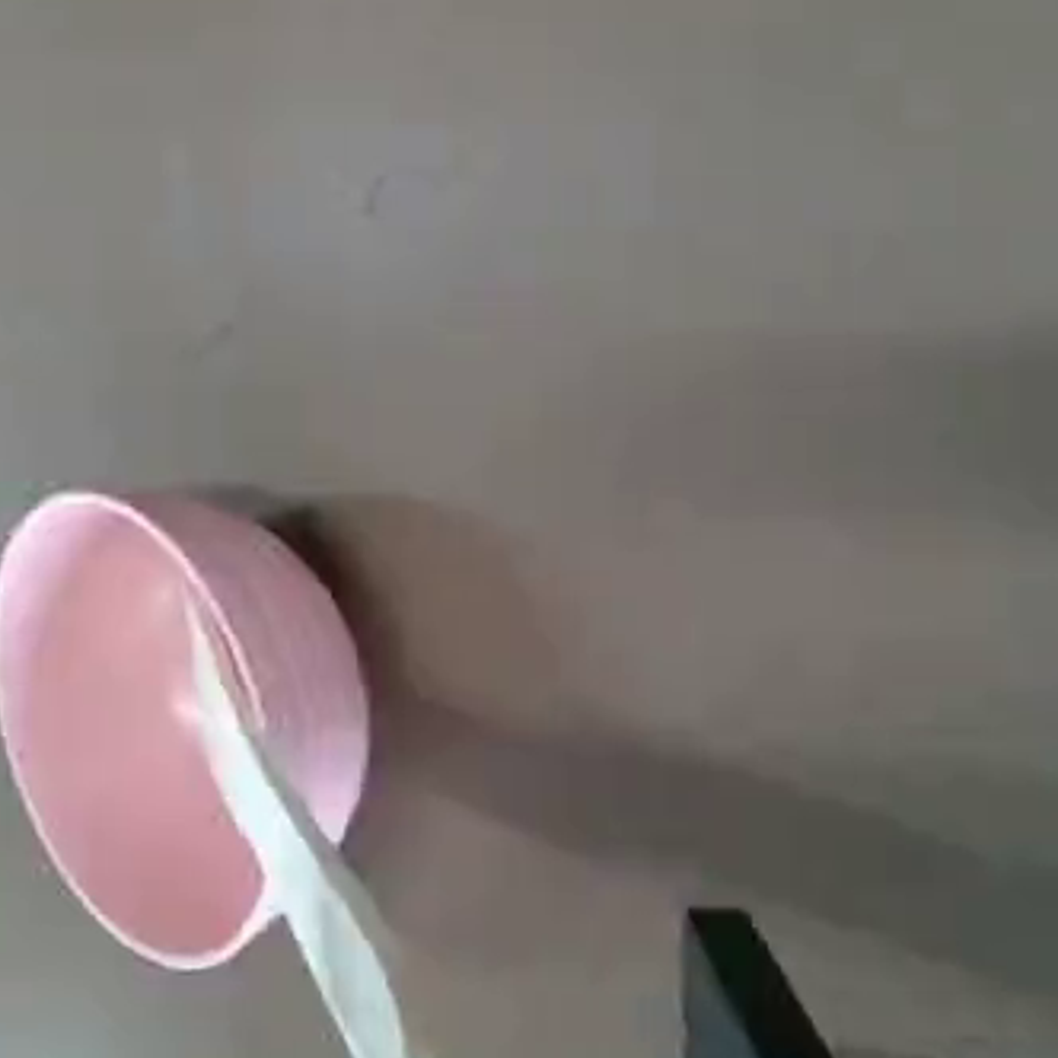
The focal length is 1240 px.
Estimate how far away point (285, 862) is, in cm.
23.0
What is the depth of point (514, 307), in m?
0.267
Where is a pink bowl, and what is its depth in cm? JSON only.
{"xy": [100, 575], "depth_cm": 33.8}
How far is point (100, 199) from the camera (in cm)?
36.8
